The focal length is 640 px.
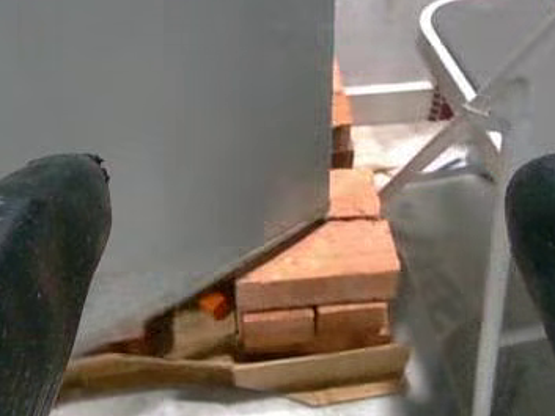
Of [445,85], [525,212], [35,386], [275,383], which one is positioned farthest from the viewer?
[275,383]

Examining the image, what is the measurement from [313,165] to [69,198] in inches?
26.54

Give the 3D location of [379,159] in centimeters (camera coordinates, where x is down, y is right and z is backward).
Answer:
(-9.2, 18.9, -119.6)

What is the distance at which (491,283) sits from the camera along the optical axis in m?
0.655

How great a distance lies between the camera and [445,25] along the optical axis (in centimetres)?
75.6

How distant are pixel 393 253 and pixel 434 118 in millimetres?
546

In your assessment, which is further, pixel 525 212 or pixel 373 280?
pixel 373 280

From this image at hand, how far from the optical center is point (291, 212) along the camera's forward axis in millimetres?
802

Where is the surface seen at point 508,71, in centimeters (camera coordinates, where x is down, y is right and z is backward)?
(-11.4, 19.2, -52.8)

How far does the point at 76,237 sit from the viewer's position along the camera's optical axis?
8.7 cm

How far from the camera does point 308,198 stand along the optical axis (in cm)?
79.1

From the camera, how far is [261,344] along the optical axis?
2.848 feet

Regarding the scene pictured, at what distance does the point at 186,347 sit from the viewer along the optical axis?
903 mm

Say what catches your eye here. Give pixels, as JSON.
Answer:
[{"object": "grey fridge", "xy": [124, 7]}]

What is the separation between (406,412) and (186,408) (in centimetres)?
29.0

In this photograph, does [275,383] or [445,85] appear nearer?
[445,85]

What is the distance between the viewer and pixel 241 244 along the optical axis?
81.1cm

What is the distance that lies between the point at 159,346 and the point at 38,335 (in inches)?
33.47
